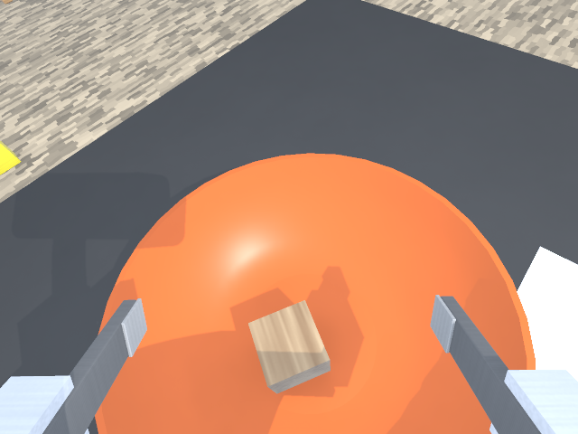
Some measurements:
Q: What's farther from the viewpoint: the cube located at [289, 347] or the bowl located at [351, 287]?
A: The bowl
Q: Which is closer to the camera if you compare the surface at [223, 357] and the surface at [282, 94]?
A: The surface at [223, 357]
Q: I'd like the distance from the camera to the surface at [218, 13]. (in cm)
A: 178.8 cm
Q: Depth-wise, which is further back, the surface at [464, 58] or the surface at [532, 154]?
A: The surface at [464, 58]
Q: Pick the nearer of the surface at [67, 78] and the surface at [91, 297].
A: The surface at [91, 297]
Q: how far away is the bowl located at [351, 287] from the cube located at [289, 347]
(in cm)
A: 6.0 cm
